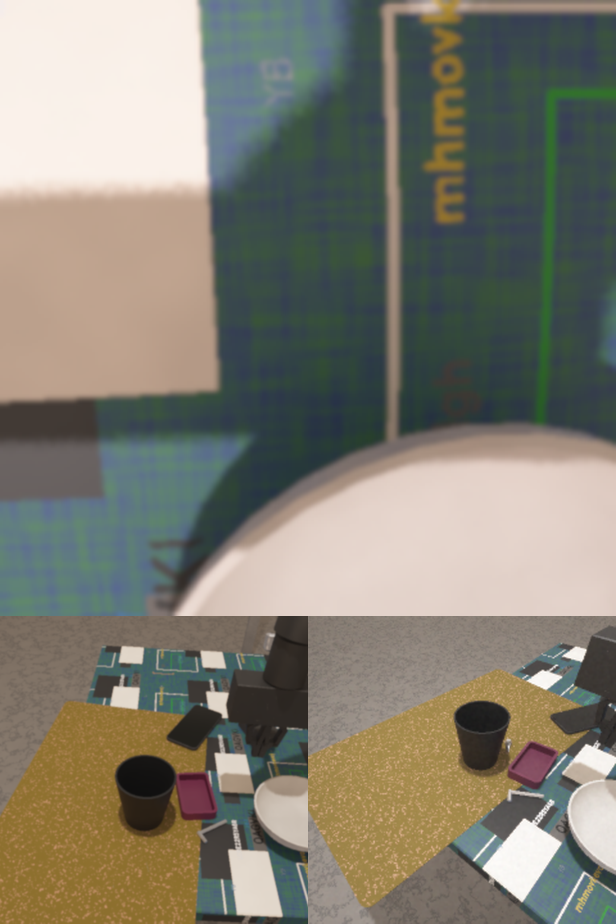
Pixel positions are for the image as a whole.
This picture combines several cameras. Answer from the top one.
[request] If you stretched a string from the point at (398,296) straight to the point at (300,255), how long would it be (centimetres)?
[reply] roughly 2.5 centimetres
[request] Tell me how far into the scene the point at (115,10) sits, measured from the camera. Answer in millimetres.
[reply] roughly 212 millimetres
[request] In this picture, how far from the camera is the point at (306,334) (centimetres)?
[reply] roughly 23.9 centimetres
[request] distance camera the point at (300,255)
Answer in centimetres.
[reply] roughly 23.3 centimetres
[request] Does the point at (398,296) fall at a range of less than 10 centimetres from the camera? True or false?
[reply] false
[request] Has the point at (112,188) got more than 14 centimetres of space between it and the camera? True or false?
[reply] true
